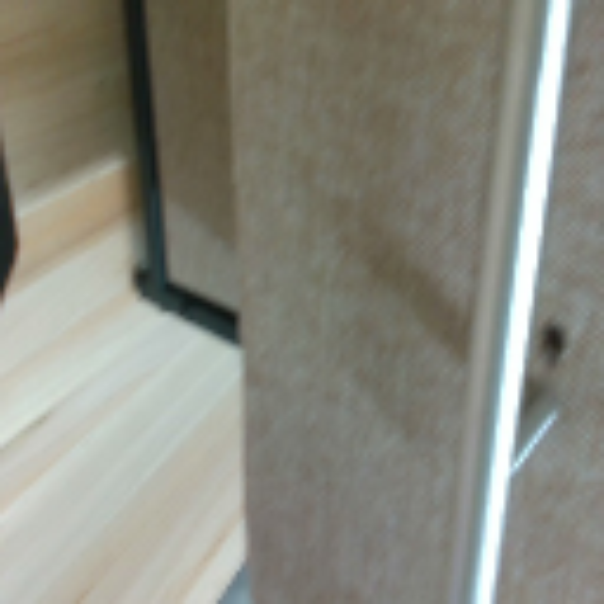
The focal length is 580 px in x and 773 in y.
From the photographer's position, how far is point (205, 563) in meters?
0.64

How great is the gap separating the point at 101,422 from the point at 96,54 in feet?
0.69

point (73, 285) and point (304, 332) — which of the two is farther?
point (73, 285)

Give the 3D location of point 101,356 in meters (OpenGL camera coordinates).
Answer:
(-0.157, -0.033, -0.459)

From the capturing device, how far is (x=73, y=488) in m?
0.46

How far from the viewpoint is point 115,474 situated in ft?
1.62

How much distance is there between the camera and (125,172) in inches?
17.68

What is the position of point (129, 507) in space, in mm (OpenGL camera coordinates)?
(-152, -136, -516)

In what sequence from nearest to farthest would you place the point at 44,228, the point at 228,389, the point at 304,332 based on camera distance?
the point at 304,332 → the point at 44,228 → the point at 228,389

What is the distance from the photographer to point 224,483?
642 mm

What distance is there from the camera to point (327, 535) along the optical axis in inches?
8.20

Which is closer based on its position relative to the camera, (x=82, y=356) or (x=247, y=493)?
(x=247, y=493)

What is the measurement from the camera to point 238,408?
64.1 cm

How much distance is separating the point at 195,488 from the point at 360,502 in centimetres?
43.2

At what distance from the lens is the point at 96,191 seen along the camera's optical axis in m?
0.43

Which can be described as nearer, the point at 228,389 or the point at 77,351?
the point at 77,351

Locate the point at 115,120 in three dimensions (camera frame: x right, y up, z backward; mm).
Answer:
(-138, 100, -434)

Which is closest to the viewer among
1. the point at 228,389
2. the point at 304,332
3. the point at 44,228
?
the point at 304,332

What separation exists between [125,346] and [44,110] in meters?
0.16

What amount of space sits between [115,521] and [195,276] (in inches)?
7.28

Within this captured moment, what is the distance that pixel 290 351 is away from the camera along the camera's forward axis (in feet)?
0.64

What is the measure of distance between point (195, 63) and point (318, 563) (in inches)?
10.76

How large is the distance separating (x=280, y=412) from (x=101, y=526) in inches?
13.60
